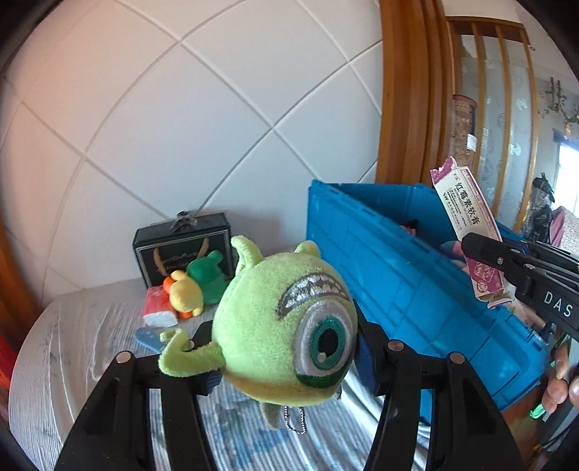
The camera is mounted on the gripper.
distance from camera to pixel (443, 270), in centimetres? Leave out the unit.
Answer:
21.2
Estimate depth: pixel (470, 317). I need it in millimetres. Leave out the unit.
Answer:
161
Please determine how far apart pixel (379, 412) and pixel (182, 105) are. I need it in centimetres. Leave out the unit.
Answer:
85.1
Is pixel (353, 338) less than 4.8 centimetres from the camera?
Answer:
nope
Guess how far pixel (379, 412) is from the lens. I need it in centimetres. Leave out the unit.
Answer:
29.5
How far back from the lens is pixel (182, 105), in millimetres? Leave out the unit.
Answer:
479
